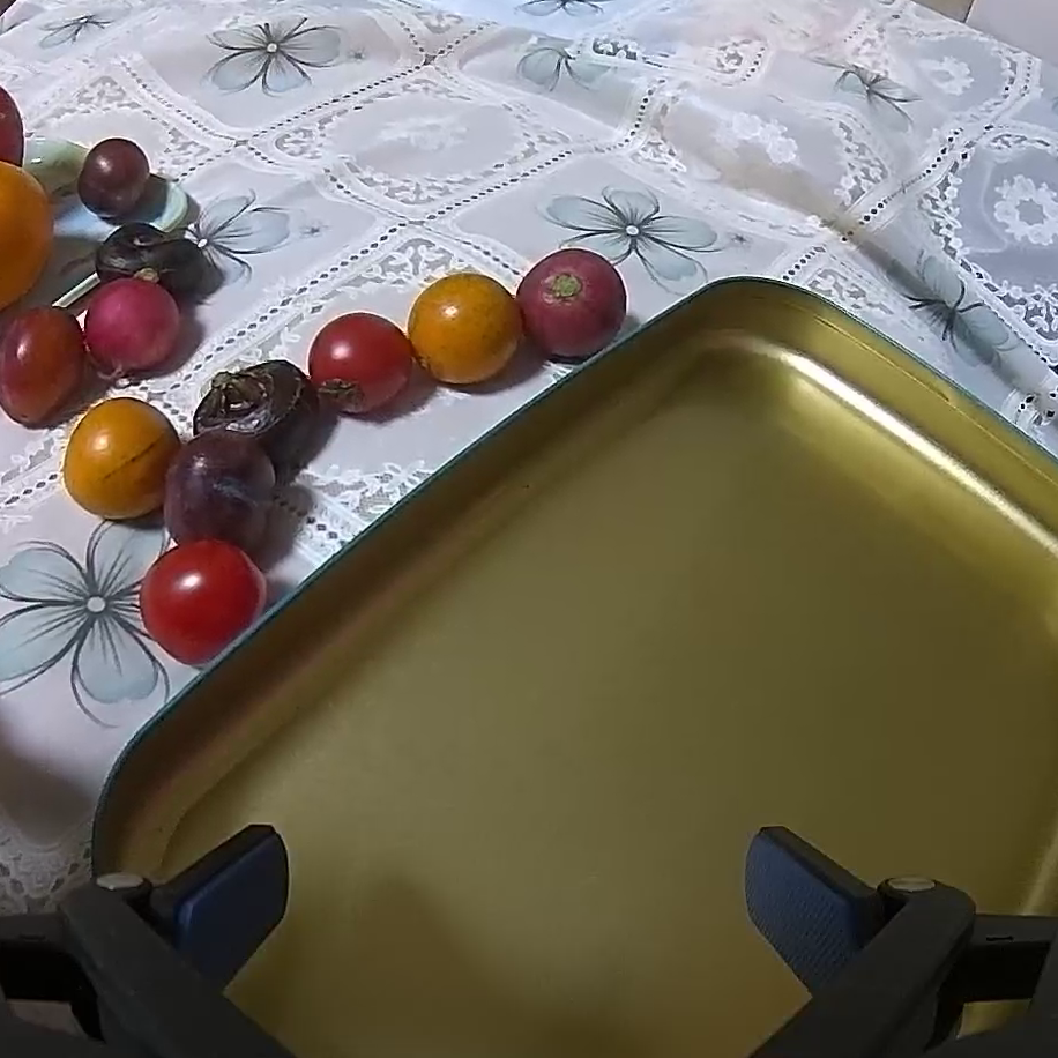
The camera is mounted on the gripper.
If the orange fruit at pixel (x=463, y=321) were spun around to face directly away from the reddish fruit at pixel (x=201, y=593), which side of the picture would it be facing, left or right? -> right
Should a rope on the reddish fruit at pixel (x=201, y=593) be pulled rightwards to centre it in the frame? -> yes
